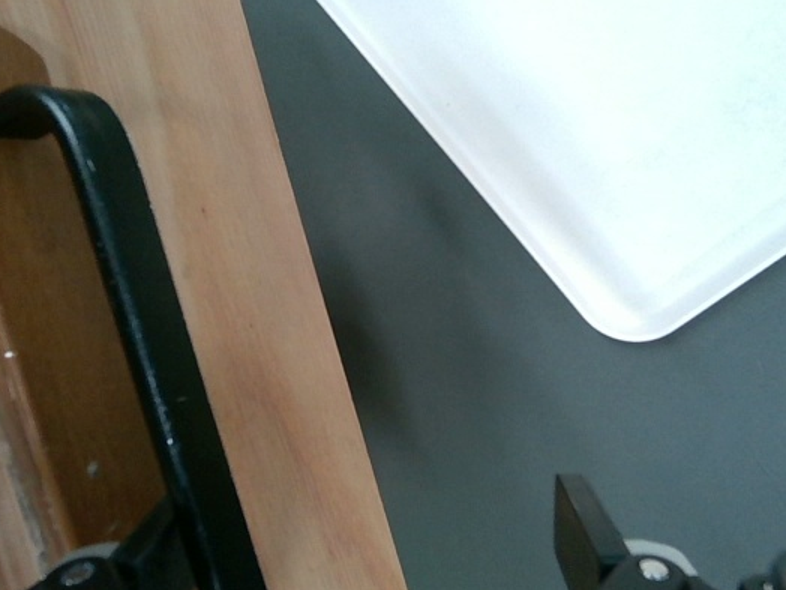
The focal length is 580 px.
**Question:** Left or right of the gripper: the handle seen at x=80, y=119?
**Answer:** left

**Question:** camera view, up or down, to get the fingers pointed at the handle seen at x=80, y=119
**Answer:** Should be up.

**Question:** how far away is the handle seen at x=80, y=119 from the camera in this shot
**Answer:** Close to 117 mm.

